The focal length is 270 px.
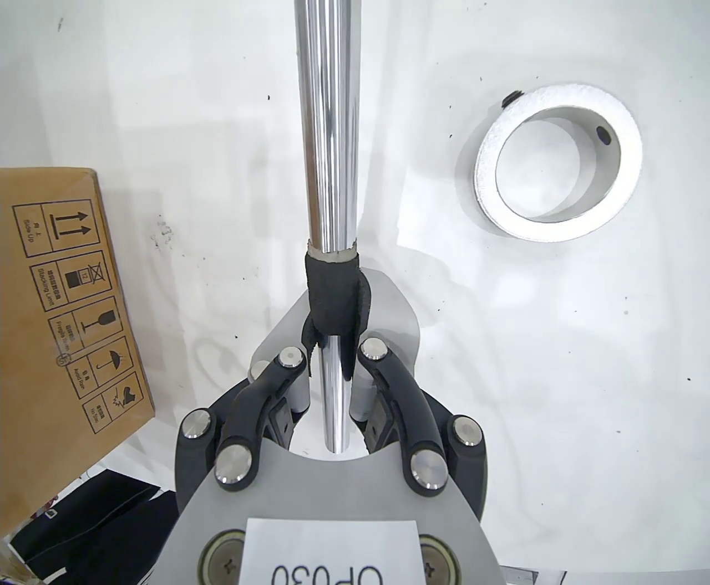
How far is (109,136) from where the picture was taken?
0.546 ft

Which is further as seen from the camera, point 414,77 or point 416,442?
point 414,77

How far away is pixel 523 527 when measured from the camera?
14.7 centimetres

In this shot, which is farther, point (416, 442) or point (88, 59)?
point (88, 59)

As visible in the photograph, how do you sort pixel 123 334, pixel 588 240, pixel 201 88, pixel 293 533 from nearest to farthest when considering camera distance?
pixel 293 533 → pixel 588 240 → pixel 201 88 → pixel 123 334

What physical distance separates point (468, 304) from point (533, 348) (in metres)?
0.035

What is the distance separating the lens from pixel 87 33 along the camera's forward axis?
0.146 metres

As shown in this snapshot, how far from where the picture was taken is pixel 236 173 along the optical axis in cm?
14.2

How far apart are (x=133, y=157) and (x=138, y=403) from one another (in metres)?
0.216

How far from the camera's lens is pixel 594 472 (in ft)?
0.396

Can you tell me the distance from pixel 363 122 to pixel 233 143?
70mm

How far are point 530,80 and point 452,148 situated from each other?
1.32 inches

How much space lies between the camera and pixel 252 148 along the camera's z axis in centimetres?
13.4

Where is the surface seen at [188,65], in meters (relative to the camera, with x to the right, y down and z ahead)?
(-0.077, -0.111, 0.131)

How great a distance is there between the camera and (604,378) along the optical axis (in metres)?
0.107

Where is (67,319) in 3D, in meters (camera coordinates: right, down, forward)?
(-0.188, 0.027, 0.177)

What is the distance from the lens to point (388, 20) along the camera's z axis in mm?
95

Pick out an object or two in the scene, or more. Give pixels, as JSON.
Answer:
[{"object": "chrome rod", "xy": [324, 122]}, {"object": "metal ring", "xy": [556, 159]}]
